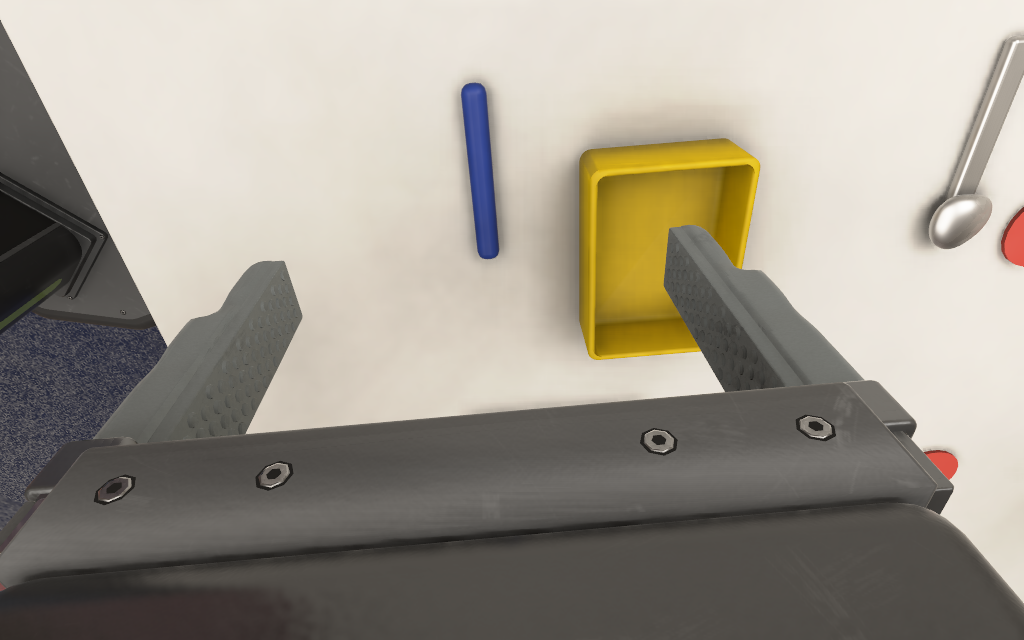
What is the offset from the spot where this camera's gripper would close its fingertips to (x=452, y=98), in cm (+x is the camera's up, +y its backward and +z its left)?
(7.4, -5.2, 1.4)

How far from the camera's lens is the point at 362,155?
22.6 cm

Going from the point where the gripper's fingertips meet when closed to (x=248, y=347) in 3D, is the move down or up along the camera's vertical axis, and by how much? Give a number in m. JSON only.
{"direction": "down", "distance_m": 0.021}

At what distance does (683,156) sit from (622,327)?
9.0 centimetres

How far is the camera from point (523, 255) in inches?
10.01

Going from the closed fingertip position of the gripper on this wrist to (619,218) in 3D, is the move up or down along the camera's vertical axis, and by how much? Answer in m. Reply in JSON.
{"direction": "up", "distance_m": 0.031}

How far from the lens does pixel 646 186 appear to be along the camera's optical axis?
0.236m

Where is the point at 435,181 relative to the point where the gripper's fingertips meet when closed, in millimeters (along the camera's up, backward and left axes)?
(45, -70, 23)

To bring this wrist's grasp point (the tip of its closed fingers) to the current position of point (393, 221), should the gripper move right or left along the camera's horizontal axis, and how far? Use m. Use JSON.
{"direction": "left", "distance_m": 0.043}

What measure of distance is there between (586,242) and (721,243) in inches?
2.51

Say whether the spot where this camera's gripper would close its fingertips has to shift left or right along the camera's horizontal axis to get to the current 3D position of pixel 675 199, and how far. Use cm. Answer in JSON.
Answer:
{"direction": "right", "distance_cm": 8.1}

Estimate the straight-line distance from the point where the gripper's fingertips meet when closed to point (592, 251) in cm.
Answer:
7.3

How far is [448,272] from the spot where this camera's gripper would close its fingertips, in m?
0.097

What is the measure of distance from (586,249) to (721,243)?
63mm

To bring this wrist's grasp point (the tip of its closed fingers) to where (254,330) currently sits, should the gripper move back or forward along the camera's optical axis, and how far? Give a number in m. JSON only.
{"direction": "back", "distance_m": 0.028}

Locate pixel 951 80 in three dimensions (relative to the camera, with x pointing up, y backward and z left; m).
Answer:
(0.097, -0.221, -0.178)

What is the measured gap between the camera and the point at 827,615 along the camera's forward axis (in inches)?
2.01

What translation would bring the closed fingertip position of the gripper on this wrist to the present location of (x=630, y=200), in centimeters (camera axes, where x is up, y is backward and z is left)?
(3.8, -7.6, -6.1)

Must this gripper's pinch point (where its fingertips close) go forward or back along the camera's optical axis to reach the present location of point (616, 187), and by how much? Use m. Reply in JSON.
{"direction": "forward", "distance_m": 0.072}

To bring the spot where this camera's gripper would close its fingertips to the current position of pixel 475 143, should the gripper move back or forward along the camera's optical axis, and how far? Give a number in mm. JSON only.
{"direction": "forward", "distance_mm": 54}
